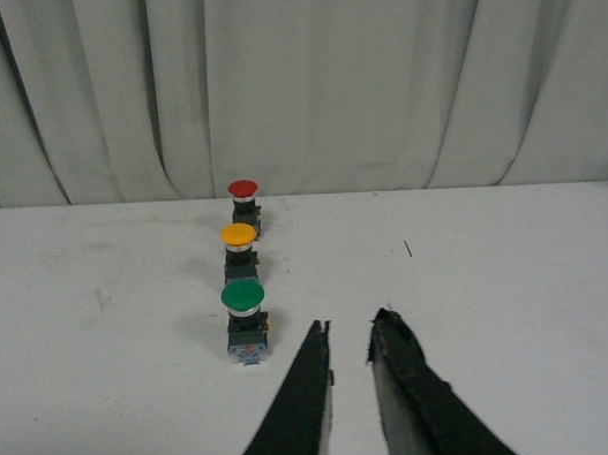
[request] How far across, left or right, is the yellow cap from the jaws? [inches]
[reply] Left 2.7 inches.
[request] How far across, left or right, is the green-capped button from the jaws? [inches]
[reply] Left 2.1 inches.
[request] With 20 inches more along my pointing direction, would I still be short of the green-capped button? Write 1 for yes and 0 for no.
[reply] 0
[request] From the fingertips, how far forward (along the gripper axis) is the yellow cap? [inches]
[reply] 13.5 inches.
